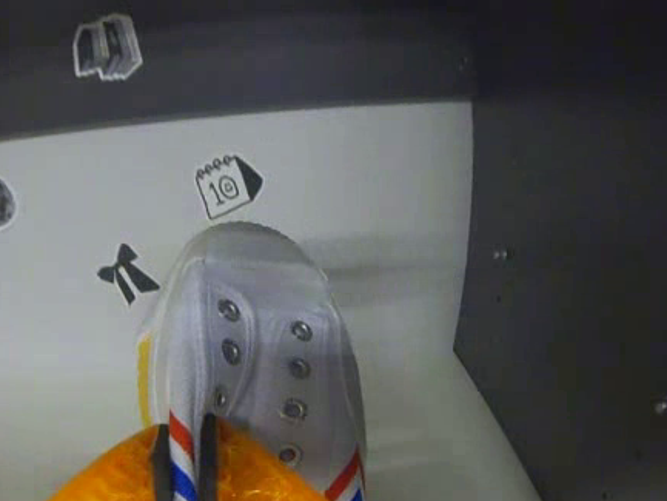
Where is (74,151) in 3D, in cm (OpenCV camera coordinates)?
(-16.0, -7.1, 27.2)

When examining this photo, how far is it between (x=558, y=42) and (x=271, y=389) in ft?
0.648

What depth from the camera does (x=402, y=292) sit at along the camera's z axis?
1.141 feet

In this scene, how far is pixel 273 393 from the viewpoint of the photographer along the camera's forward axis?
147 millimetres

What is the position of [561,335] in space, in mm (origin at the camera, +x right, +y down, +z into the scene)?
(115, 47, 222)

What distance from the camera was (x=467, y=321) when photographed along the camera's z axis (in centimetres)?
34.8

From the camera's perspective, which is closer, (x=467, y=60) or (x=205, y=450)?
(x=205, y=450)

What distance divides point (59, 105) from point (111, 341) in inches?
7.64

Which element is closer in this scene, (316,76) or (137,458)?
(137,458)

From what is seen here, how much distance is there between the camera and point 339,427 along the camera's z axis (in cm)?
14.9

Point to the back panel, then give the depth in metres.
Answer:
(120,176), 0.284 metres

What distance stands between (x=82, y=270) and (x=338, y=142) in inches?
7.74

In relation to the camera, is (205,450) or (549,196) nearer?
(205,450)

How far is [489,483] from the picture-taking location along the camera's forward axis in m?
0.240

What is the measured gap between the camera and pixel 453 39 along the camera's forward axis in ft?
0.931

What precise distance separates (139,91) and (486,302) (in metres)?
0.267

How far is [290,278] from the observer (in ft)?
0.554

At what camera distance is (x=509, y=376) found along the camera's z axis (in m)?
0.281
